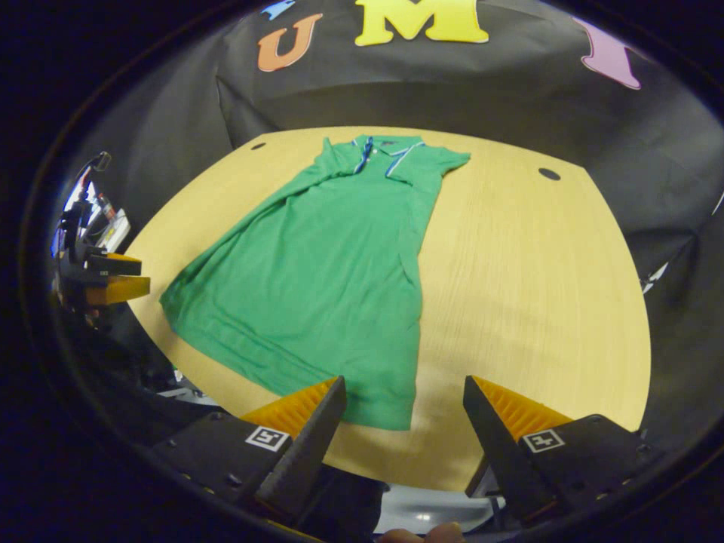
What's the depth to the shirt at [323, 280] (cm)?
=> Roughly 25.8 centimeters from the viewpoint.
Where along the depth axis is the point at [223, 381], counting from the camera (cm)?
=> Somewhere near 19.9 centimeters.
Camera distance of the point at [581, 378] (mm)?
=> That's 137 millimeters.
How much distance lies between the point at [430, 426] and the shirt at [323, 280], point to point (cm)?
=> The distance is about 19.1 centimeters.
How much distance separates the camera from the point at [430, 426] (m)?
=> The depth is 0.151 meters.
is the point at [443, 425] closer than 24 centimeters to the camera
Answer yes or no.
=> yes
